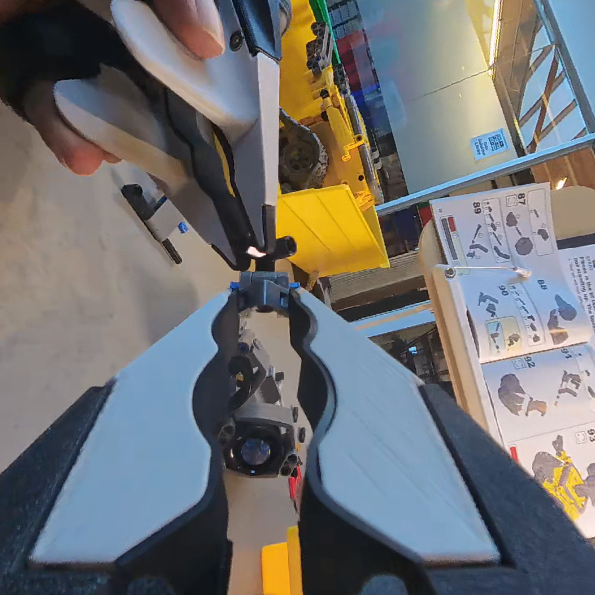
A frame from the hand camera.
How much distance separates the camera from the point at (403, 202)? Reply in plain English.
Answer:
Along the camera's viewing axis, the point at (403, 202) is 430.2 cm out.
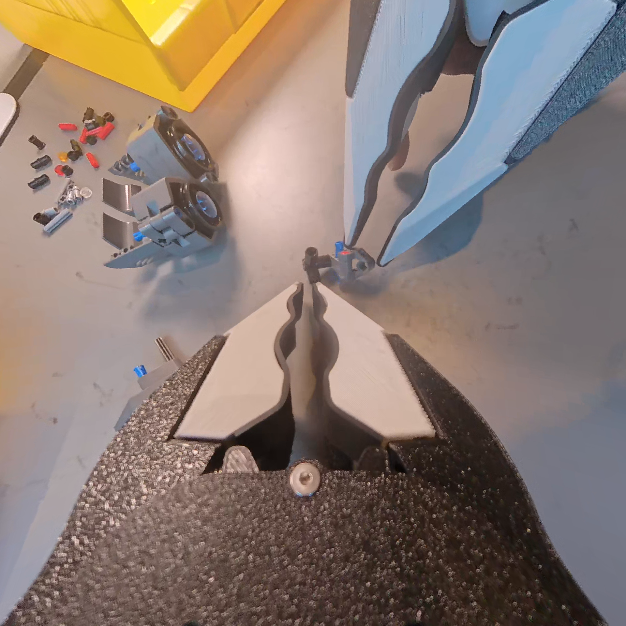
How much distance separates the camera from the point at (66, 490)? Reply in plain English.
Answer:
Along the camera's viewing axis, the point at (66, 490) is 15.0 cm out.
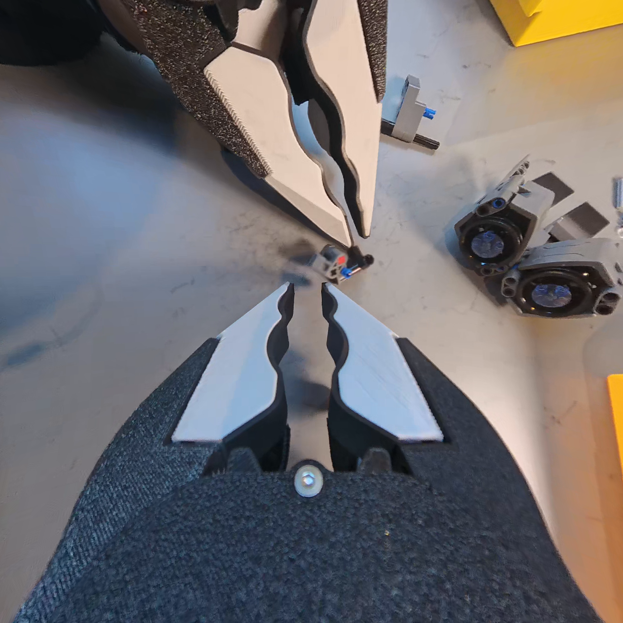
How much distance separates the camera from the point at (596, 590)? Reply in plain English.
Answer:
Along the camera's viewing axis, the point at (596, 590) is 14.7 cm out.
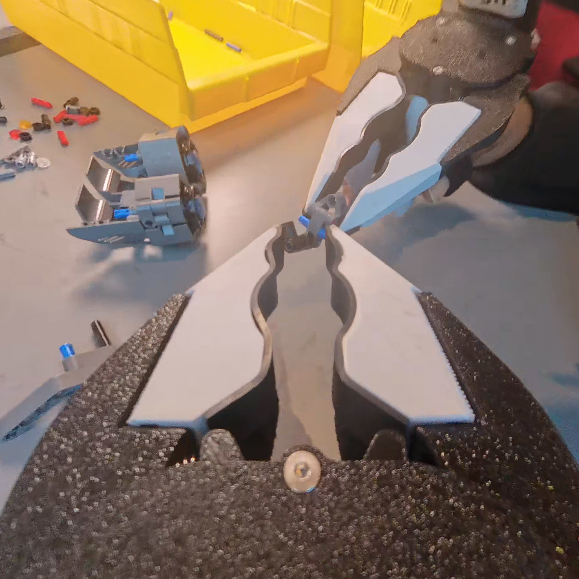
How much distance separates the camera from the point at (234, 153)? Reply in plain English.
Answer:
Along the camera's viewing axis, the point at (234, 153) is 28.7 cm out.
